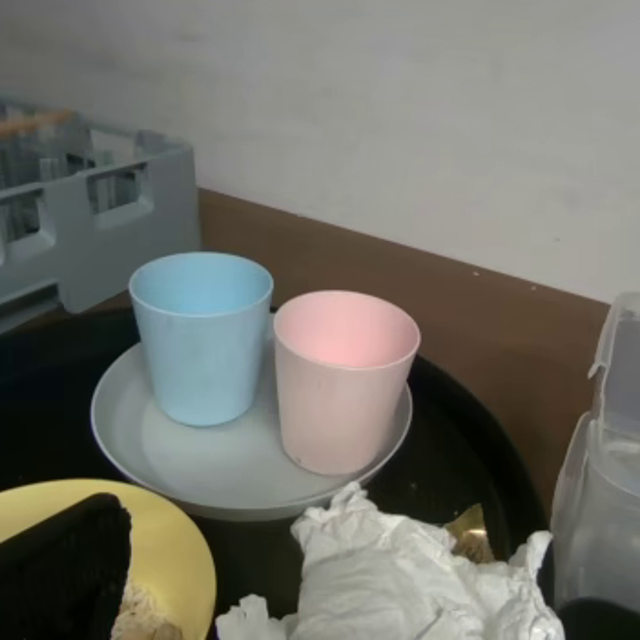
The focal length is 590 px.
For alignment with the plate at (x=172, y=567), how should the TCP move across and up or down in its own frame? left by 3.8 inches, down by 4.8 inches
If the end effector travels 4 inches straight along where it's pointed, does it stop short of the blue cup? True or false? true
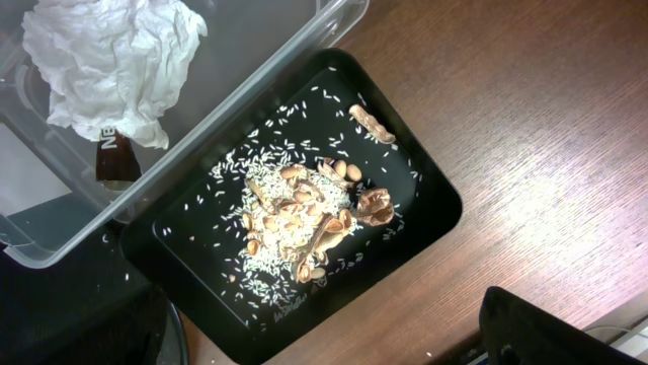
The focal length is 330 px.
For alignment with the tissue, how should the TCP move across and up or down in its own frame? left by 6.1 inches, up by 2.4 inches
If the end effector travels 4 inches straight along where it's pointed, does it stop short of the tissue? True or false? true
